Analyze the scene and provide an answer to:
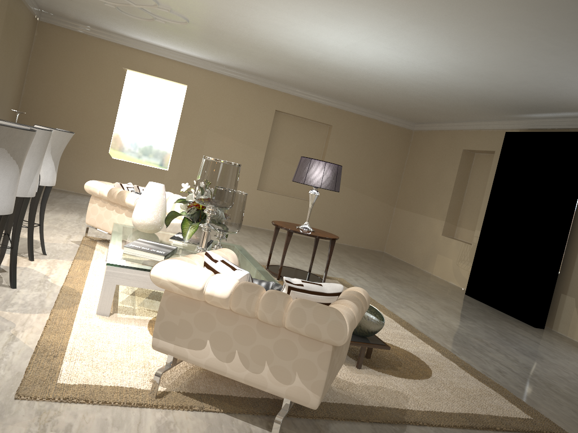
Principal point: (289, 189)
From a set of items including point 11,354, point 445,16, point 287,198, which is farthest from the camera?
point 287,198

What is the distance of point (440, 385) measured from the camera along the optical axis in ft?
9.49

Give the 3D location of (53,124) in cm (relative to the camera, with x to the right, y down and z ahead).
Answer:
(-336, -93, 712)

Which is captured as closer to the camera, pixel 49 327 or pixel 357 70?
pixel 49 327

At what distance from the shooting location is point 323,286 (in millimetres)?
2097

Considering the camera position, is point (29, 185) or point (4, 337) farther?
point (29, 185)

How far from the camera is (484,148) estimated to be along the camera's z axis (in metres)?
7.07

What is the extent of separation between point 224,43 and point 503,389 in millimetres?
4823

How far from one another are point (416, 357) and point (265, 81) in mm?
5589

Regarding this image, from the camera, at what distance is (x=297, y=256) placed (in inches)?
249

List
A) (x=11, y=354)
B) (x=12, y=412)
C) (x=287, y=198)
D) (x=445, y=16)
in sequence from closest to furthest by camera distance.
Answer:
(x=12, y=412), (x=11, y=354), (x=445, y=16), (x=287, y=198)

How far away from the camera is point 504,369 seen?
3573 mm

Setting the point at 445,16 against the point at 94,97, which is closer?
the point at 445,16

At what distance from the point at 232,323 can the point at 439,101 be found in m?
5.31

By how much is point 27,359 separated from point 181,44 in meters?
5.46

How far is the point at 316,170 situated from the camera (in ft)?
15.2

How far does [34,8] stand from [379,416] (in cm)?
645

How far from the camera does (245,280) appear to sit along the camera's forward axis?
6.73ft

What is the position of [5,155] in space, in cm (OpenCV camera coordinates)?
(-125, -15, 220)

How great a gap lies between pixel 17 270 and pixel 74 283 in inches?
15.2

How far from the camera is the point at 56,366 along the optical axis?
6.79 ft

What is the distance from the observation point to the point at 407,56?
485 centimetres

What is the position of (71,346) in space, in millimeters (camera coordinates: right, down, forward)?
(-987, 714, 2274)
